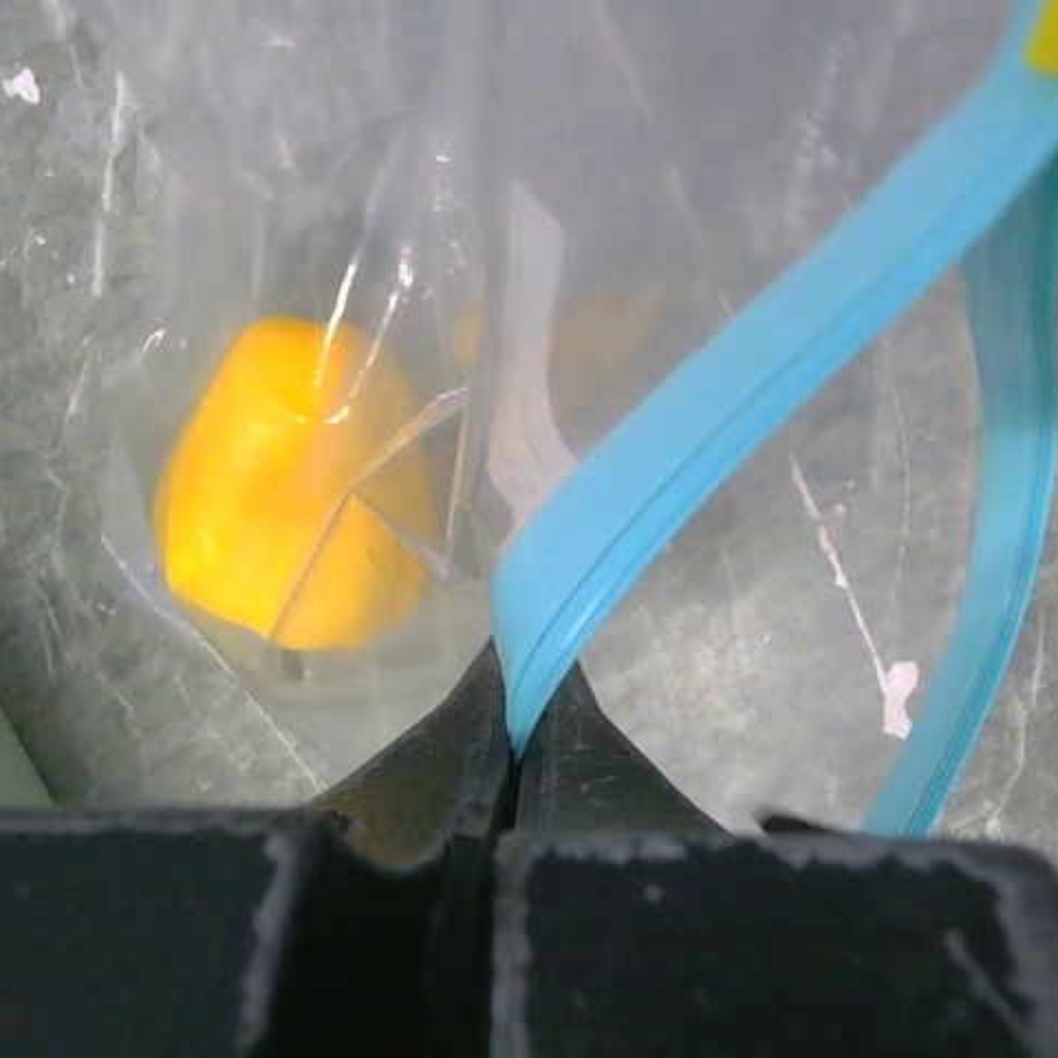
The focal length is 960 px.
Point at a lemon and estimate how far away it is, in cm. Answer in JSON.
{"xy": [287, 486], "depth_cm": 31.6}
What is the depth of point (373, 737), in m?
0.36
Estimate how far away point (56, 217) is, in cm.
32.1
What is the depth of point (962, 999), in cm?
3.0
